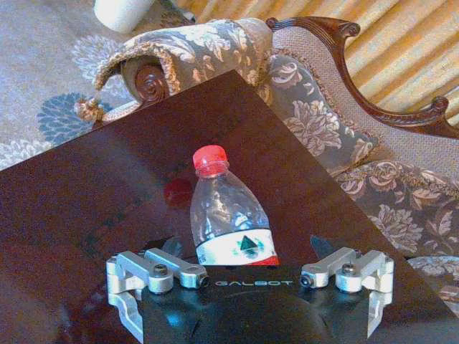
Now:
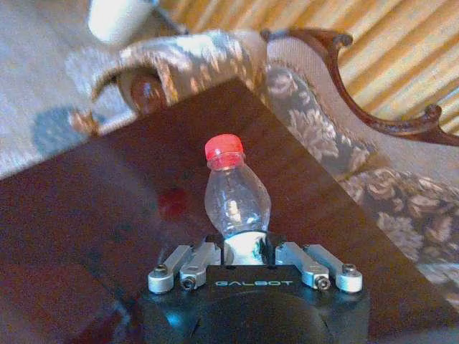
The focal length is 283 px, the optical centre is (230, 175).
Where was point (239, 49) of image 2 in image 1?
[244, 37]
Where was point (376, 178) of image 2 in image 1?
[378, 171]
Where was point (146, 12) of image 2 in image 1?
[151, 0]
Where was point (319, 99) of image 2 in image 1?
[324, 90]
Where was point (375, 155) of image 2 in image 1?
[378, 146]
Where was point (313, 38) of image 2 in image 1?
[320, 27]
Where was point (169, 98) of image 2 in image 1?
[172, 88]
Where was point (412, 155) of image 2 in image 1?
[416, 147]
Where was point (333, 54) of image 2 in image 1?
[340, 43]
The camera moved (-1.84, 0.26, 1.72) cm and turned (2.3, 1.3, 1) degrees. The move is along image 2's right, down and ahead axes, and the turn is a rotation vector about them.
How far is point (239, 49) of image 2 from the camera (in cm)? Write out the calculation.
Match in image 1: (244, 37)
Lens distortion: small
Without the rotation = (244, 37) rotated by (-2.3, -1.3, -1) degrees = (235, 51)
Disparity in x = 235 - 239 = -4 px, too small to triangulate
Depth ≈ 117.4 cm
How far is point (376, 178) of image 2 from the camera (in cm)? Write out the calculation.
Match in image 1: (378, 171)
Lens distortion: small
Without the rotation = (378, 171) rotated by (-2.3, -1.3, -1) degrees = (370, 180)
Disparity in x = 370 - 376 = -6 px, too small to triangulate
Depth ≈ 134.7 cm
